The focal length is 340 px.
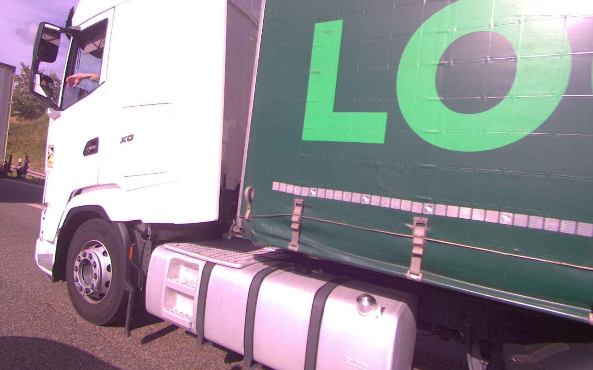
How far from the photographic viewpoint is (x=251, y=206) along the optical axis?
7.14 ft

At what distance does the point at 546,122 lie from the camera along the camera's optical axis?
1504 millimetres

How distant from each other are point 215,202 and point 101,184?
4.76ft

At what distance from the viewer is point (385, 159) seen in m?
1.85

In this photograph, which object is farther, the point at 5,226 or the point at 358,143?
the point at 5,226

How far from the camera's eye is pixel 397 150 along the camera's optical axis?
1.80m

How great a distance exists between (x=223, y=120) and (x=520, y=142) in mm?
1767

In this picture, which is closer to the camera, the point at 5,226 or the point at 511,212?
the point at 511,212

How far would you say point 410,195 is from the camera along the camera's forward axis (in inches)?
68.9

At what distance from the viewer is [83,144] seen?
3.29 metres

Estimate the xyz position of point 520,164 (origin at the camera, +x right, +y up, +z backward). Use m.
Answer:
(0.99, 0.09, -1.53)

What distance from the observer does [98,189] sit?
10.7 feet

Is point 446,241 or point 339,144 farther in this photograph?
point 339,144

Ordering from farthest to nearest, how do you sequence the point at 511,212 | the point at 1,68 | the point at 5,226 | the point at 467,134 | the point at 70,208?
the point at 1,68 → the point at 5,226 → the point at 70,208 → the point at 467,134 → the point at 511,212

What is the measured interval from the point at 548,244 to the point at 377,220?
732mm

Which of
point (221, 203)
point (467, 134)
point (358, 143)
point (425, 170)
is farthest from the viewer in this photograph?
point (221, 203)

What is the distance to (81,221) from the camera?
3.44 metres

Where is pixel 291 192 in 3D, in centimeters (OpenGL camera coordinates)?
(-3, -4, -201)

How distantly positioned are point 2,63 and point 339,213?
38.2ft

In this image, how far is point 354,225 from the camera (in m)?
1.88

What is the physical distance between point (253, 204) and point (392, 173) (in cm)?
89

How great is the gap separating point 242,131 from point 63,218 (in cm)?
212

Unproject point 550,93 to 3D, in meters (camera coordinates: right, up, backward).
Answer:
(1.10, 0.38, -1.50)
